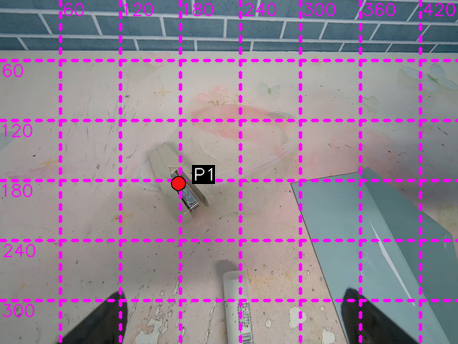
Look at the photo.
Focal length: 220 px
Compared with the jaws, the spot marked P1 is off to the left.
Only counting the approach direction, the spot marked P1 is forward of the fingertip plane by seven inches.
